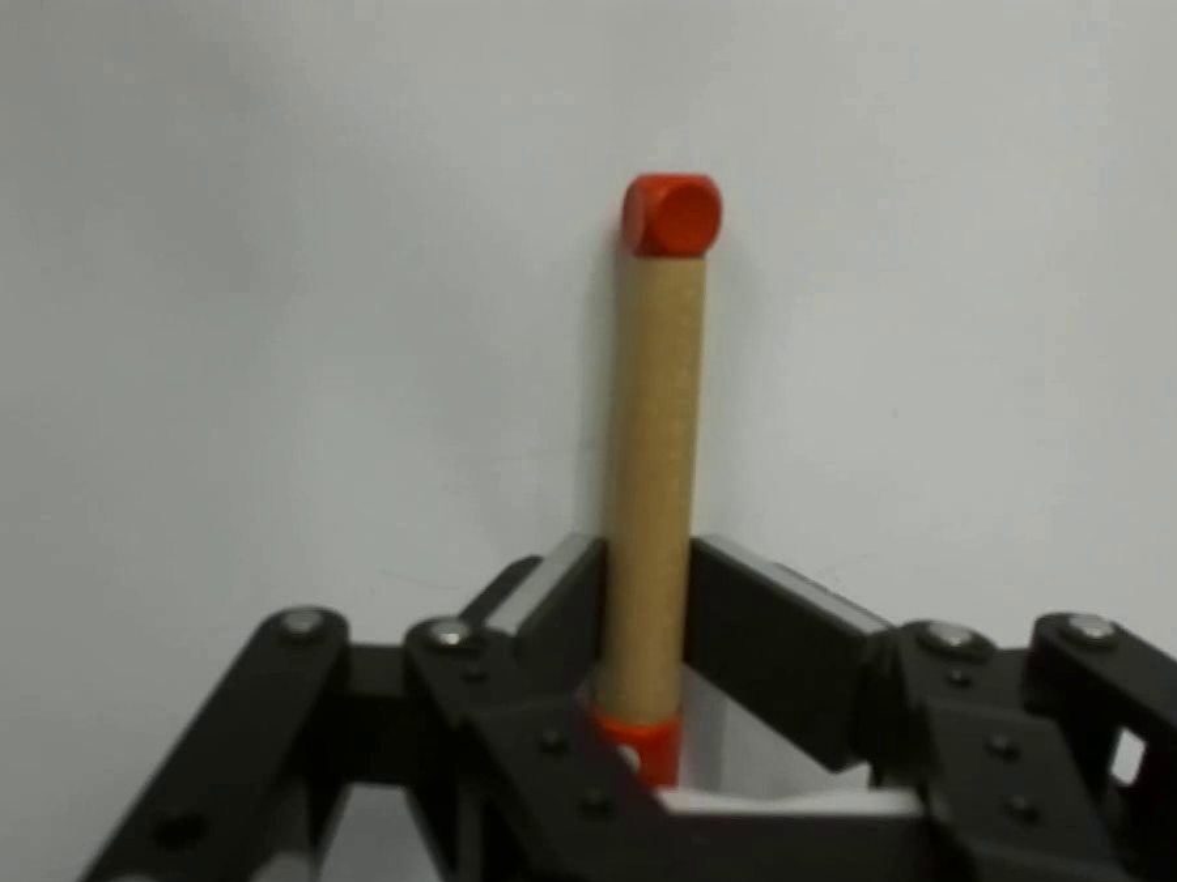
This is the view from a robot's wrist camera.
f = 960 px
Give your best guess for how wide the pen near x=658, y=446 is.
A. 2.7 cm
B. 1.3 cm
B.
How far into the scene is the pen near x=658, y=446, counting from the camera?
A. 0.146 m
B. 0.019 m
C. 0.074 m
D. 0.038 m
A.
